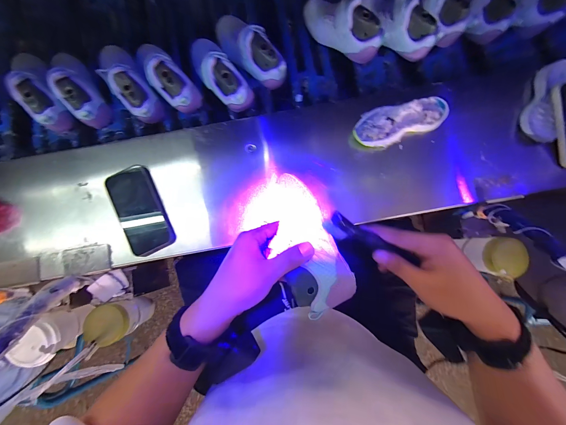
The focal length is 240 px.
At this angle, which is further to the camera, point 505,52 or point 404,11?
point 505,52

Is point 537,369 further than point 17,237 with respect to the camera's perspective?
No

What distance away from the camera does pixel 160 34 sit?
56.9 centimetres

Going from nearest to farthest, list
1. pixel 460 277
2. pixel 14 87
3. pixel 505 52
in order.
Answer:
pixel 460 277 < pixel 14 87 < pixel 505 52

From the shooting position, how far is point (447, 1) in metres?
0.456

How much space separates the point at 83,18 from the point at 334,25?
0.572 meters

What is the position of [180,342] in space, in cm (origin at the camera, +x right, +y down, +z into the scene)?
(-10.7, 13.5, 25.1)

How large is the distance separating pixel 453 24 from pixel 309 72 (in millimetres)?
289

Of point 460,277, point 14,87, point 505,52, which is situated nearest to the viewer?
point 460,277

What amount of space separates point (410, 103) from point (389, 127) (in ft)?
0.172

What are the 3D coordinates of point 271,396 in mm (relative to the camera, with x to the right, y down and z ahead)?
(-14, 220, 289)

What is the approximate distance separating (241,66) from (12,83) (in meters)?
0.424

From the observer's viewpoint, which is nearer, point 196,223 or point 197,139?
point 197,139

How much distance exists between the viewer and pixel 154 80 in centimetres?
46.4

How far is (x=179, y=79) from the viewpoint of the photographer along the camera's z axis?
456 millimetres

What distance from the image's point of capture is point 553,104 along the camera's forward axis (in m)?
0.447

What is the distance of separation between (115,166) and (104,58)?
0.223 meters

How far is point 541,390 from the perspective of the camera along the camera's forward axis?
27.0cm

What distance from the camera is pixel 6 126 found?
53.6cm

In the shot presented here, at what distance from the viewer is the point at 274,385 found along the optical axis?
11.94 inches

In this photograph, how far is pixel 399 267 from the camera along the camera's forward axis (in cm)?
28.3

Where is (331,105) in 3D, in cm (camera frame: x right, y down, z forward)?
(10.6, -23.3, 52.4)

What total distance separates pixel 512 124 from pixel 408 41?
269 mm
